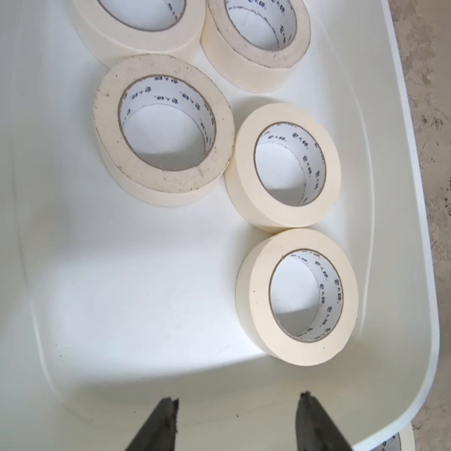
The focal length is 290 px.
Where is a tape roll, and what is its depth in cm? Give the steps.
Position in the image: (146, 81)
Endpoints: (99, 144), (232, 114)
Size in pixels = sqrt((232 - 99)^2 + (144 - 114)^2) = 136 px
Physical size: about 11.5 cm
Depth = focal length * physical size / size in pixels = 290 * 11.5 / 136 = 24.5 cm
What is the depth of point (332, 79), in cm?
33.8
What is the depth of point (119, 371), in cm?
23.4
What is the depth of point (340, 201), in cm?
32.8
